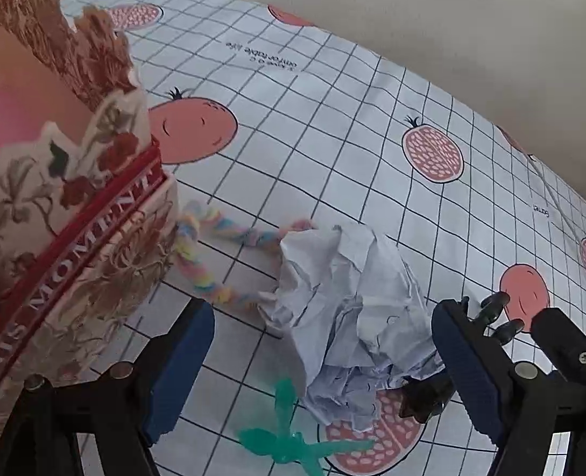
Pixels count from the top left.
Okay, the point at <325, 189> versus the point at <81, 212>: which one's closer to the camera? -> the point at <81, 212>
Estimate, in the real 3D scene, the distance from the point at <470, 94> to the point at <366, 377>. -> 38.8 cm
What's the z-distance of the point at <470, 94> from the camera? -> 35.2 cm
The point at <366, 377> or the point at <85, 258>: which one is farther away from the camera? -> the point at <366, 377>
Is the camera more than 45 cm away from the point at <253, 142>? -> no
Let me know the depth of the point at <179, 56>. -> 23.1 cm
